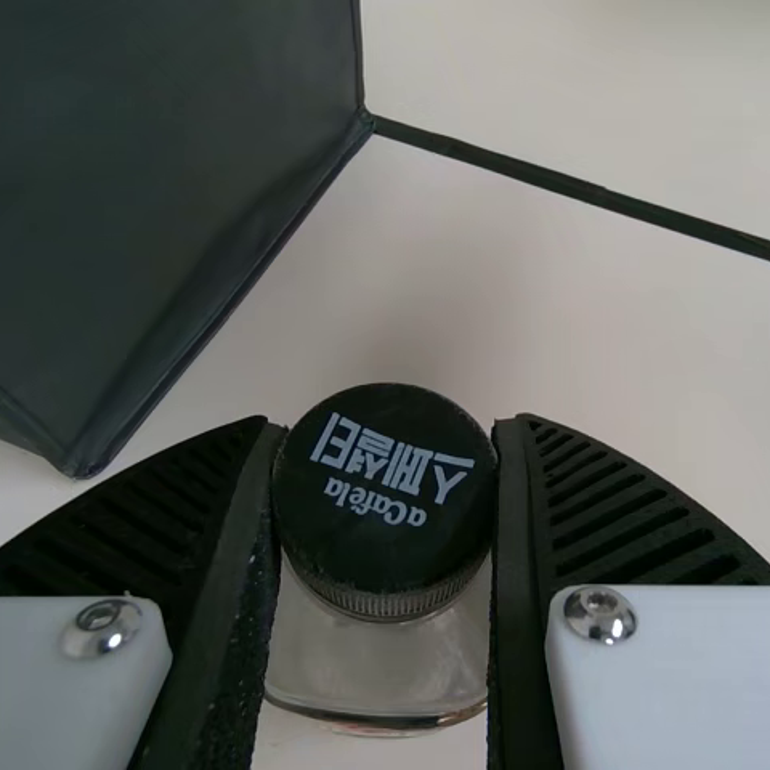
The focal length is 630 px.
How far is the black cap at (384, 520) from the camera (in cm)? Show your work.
Real size: about 4.1 cm
Endpoints: (384, 384), (384, 618)
Size in the image = 618 - 384 = 234 px
Distance from the camera = focal length * real size / size in the image = 630 * 4.1 / 234 = 11.0 cm
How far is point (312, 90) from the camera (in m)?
0.348
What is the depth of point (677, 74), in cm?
45.9
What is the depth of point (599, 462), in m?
0.106
